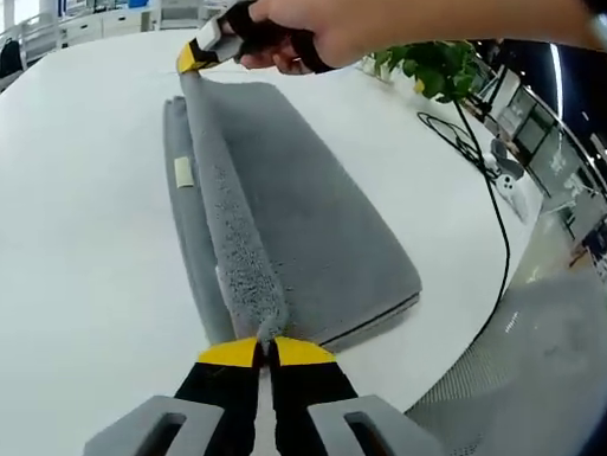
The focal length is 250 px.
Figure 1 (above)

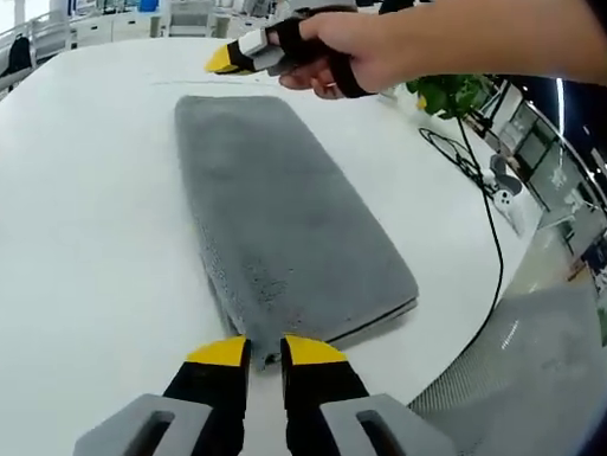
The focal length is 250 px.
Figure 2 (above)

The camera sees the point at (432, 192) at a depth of 41.0 cm.
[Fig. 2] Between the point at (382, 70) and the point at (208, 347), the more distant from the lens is the point at (382, 70).
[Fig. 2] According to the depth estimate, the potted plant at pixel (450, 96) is 57.6 cm from the camera.
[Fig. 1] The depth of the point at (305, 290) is 17.0 cm.
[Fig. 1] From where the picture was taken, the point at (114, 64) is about 35.1 cm away.
